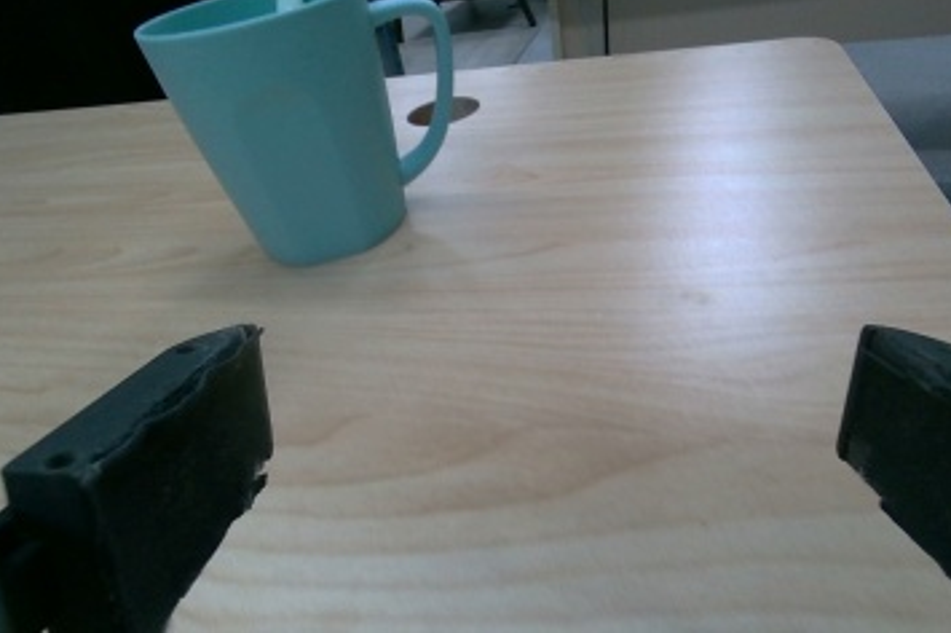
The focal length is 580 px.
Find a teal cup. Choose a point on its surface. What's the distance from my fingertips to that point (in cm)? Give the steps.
Where the fingertips would meet: at (551, 344), depth ≈ 11.2 cm
Teal cup: at (266, 71), depth ≈ 20.1 cm
Ahead = object depth − fingertip depth = 20.1 − 11.2 = 8.9 cm
Right of the fingertips ≈ -9.2 cm
Down from the fingertips ≈ -8.9 cm
Distance = √(ahead² + right² + down²) = √(8.9² + (-9.2)² + (-8.9)²) = 15.6 cm
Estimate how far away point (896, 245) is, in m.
0.208
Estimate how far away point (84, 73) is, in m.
1.268
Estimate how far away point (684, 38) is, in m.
1.335
